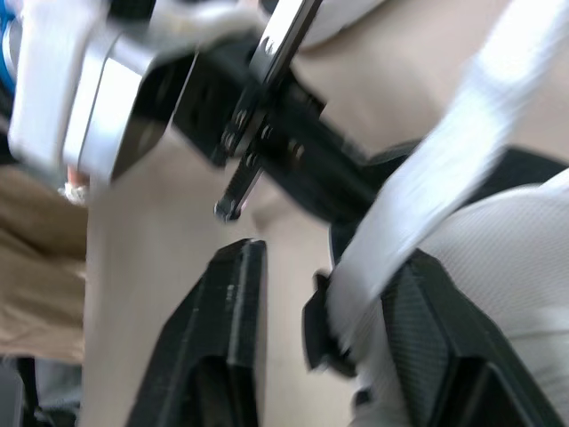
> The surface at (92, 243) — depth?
approximately 0.266 m
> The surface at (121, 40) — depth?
approximately 0.081 m
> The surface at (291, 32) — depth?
approximately 0.121 m
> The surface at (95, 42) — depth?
approximately 0.079 m
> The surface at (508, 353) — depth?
approximately 0.060 m
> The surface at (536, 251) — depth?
approximately 0.092 m
